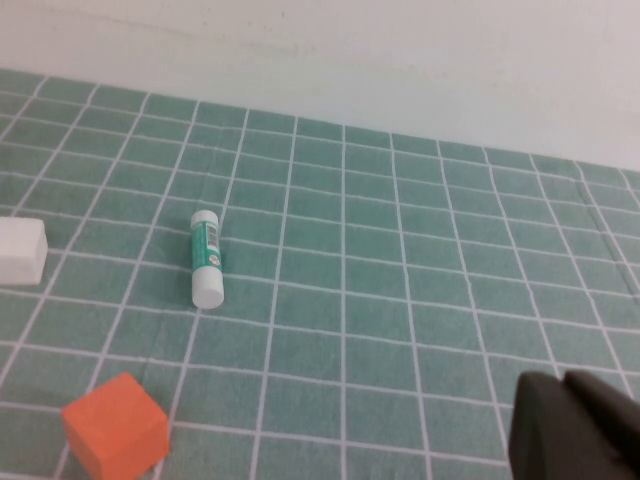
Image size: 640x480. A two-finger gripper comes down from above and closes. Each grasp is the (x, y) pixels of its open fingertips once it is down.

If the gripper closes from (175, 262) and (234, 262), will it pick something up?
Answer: Yes

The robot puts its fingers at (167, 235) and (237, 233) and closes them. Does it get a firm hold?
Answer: Yes

